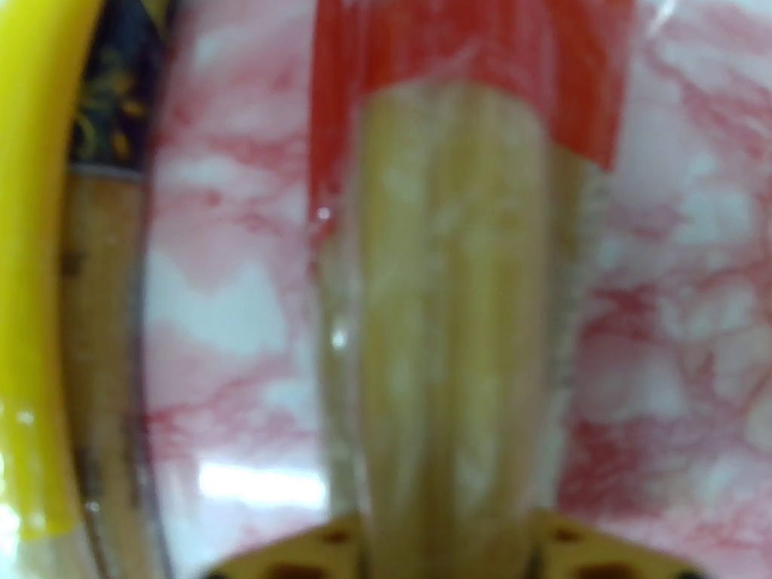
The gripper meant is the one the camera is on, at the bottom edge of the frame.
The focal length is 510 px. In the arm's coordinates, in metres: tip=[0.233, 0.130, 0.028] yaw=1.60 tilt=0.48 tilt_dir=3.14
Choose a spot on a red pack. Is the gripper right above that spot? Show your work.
Red pack: pixel (453, 288)
Where the gripper would land: (463, 540)
Offset right in the image ≈ -0.003 m
Offset up in the image ≈ 0.049 m
Image right, in the arm's axes = (cos(yaw), sin(yaw)) = (cos(1.60), sin(1.60)) = (-0.029, 1.000)
Image up, in the arm's axes = (-sin(yaw), cos(yaw)) = (-1.000, -0.029)
Move = offset right · image right + offset up · image up = -0.003 · (-0.029, 1.000) + 0.049 · (-1.000, -0.029) = (-0.049, -0.004) m
New position = tip + move = (0.233, 0.130) + (-0.049, -0.004) = (0.184, 0.126) m
Distance to move = √((-0.049)² + (-0.004)²) = 0.049 m
Lined up (within 0.02 m)? 0.049 ≥ 0.02, so no
